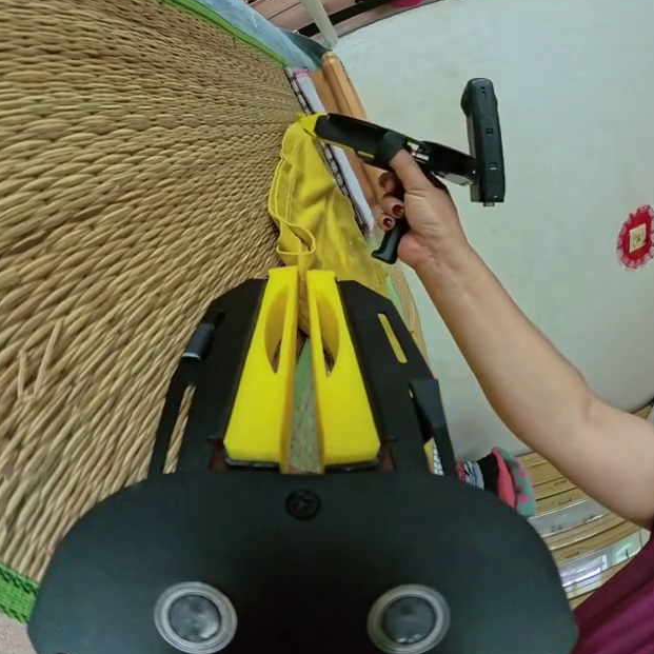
farther object (the surface at column 200, row 183 | the surface at column 96, row 231)	surface at column 200, row 183
estimated 3D distance, the surface at column 75, row 492 to the surface at column 200, row 183 (centimetres)	27.9
the surface at column 127, row 281 z-depth (centimetres)	17.2
camera depth of the surface at column 419, row 93 (centimetres)	104.2
